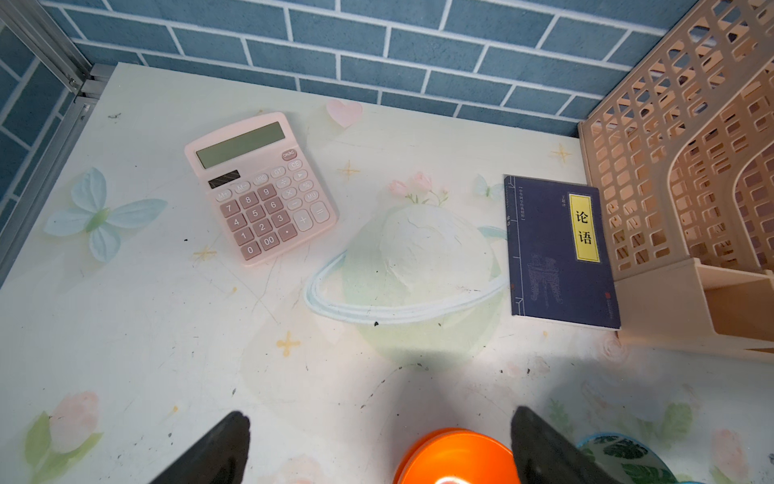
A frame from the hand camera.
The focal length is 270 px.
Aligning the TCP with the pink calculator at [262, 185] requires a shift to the left.
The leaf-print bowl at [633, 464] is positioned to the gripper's right.
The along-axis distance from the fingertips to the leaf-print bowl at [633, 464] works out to 3.1 in.
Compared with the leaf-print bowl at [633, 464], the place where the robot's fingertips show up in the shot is higher.
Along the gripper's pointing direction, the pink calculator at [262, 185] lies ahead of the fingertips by 9.7 in.
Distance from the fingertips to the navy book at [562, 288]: 13.0 in.
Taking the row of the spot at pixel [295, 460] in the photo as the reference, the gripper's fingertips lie above it.
